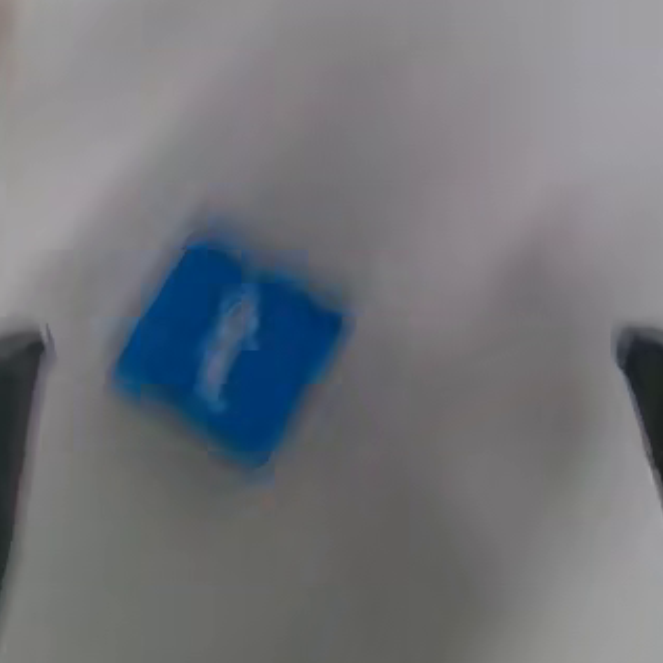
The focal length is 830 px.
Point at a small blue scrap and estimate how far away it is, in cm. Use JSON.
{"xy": [229, 345], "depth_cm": 12.9}
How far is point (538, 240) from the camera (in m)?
0.14
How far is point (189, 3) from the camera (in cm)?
15.5
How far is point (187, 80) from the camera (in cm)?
15.1
